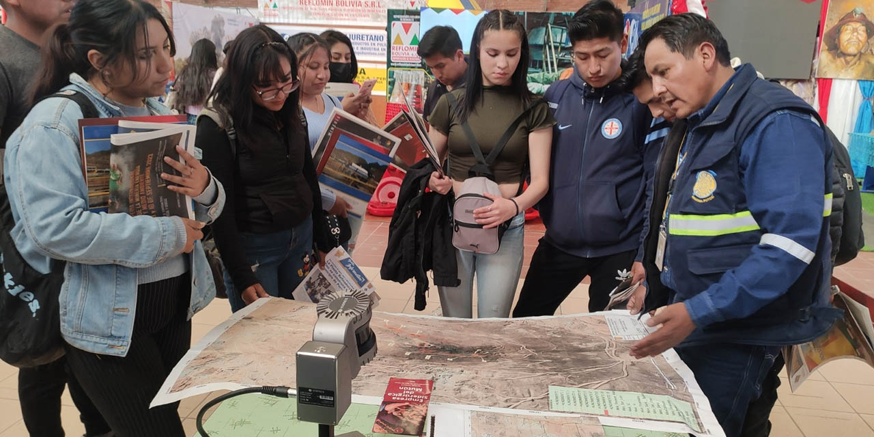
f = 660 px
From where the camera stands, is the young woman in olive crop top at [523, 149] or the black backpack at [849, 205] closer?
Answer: The black backpack
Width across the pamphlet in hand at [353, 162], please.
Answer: 25 cm
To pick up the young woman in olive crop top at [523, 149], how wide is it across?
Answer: 35 cm
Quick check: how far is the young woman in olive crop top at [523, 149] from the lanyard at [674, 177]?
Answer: 57 cm
